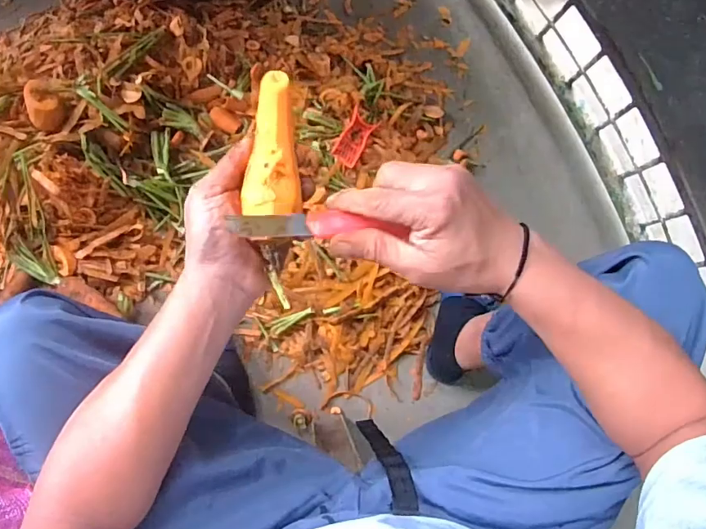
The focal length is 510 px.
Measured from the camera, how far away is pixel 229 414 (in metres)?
0.469

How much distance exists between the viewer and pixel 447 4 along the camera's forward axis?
0.909 m

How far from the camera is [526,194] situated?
917 mm

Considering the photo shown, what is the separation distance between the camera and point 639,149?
36.58 inches

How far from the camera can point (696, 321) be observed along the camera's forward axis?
38.4cm

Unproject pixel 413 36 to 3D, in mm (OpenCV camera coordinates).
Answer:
(126, -433, 896)

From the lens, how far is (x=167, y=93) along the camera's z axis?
74.4 cm

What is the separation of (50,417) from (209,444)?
0.141 meters

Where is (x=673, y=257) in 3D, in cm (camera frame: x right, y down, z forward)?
(30.2, 0.3, 40.2)

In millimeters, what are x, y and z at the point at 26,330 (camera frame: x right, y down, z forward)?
(-253, 59, 333)

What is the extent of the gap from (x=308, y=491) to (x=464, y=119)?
70.3 centimetres

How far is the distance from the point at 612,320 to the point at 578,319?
28mm

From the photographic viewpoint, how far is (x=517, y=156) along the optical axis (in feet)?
2.978

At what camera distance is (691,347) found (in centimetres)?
38.3

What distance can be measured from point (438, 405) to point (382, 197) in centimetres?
61.9

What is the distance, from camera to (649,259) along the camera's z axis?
0.400 meters

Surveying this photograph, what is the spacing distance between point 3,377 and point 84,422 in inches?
3.37

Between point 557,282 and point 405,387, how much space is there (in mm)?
554
